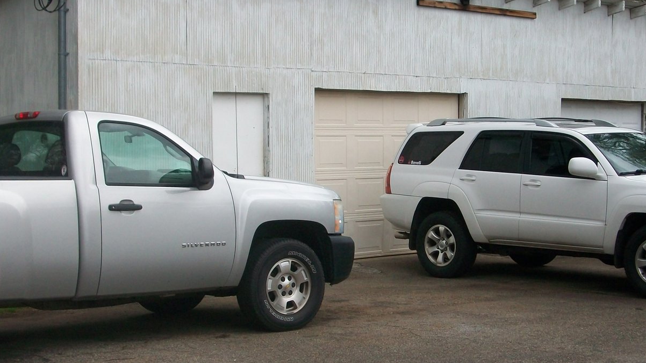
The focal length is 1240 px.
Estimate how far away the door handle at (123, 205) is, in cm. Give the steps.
Edge pixels: (108, 205), (142, 205)
Real size: about 25.2 cm
Size in pixels = 142 - 108 = 34 px
Distance = focal length * real size / size in pixels = 1240 * 25.2 / 34 = 919.1 cm
